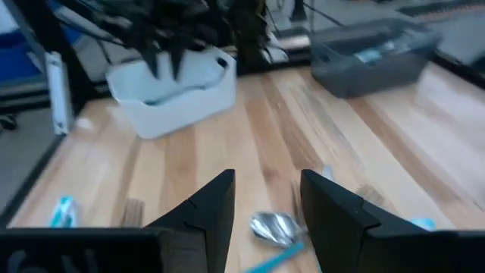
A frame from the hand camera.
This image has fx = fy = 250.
What depth direction, closer to the camera or farther from it, takes the teal handle seen at x=278, y=258 to the dark bin seen at x=371, y=55?
[1] farther
[2] closer
1
Is the white bin seen at x=176, y=112 farther from the camera or closer to it than the teal handle seen at x=278, y=258?
[1] farther
[2] closer
1
For the white bin seen at x=176, y=112 to reach the teal handle seen at x=278, y=258, which vertical direction in the image does it need to move?
[1] down
[2] up
1
which direction does the dark bin seen at x=371, y=55 have to move sideways to be centered in the pic?
[1] left
[2] right
1
